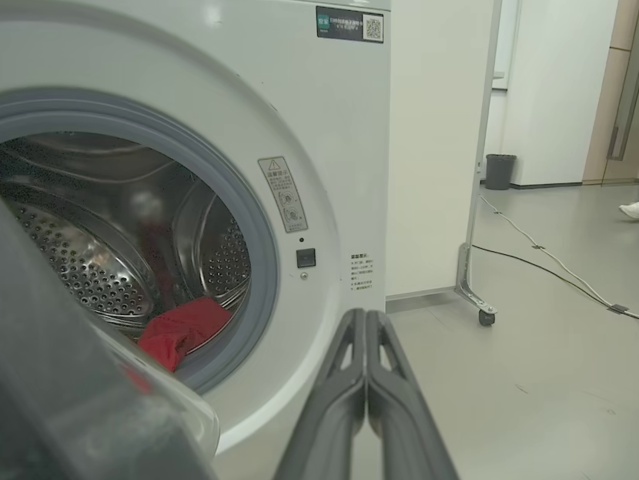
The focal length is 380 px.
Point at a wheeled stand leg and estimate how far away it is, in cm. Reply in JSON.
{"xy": [486, 310], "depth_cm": 121.7}
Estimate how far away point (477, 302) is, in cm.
126.3
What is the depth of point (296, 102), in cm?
33.8
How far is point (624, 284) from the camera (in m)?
1.559
